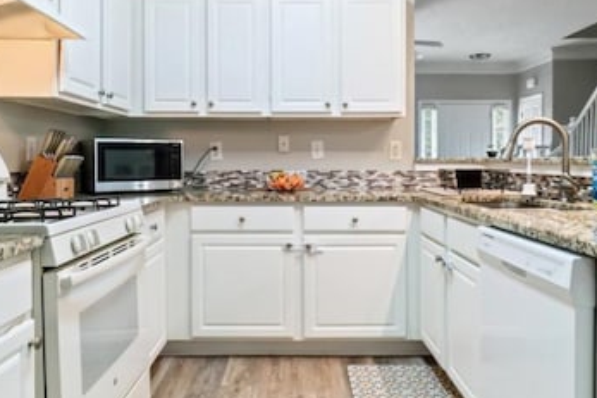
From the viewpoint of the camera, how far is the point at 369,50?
9.50 ft

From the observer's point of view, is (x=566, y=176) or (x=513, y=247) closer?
(x=513, y=247)

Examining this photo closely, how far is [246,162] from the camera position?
127 inches

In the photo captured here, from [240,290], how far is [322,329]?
517 mm

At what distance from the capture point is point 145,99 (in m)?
2.90

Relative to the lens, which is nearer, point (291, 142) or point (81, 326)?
point (81, 326)

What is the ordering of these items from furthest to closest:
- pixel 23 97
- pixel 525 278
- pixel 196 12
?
pixel 196 12
pixel 23 97
pixel 525 278

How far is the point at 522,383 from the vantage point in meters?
1.41

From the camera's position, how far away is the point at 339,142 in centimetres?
324

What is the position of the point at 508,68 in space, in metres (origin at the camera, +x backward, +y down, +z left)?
(-8.67, -2.45, -3.89)

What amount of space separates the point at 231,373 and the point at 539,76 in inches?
301

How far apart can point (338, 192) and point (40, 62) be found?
177cm

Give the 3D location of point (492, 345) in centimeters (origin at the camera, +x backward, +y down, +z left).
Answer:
(-161, 48, -64)

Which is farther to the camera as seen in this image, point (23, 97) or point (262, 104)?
point (262, 104)

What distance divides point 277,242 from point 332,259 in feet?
1.07

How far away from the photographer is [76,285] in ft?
4.53

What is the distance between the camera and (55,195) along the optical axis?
217 cm

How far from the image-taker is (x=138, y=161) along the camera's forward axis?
2.68m

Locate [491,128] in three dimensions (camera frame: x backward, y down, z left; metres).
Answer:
(-9.00, -1.37, -3.67)

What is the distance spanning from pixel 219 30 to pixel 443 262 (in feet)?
6.21

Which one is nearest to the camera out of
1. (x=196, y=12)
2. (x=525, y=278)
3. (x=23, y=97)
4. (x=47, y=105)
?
(x=525, y=278)

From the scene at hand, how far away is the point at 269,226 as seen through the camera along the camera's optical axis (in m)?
2.69

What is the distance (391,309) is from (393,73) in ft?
4.63
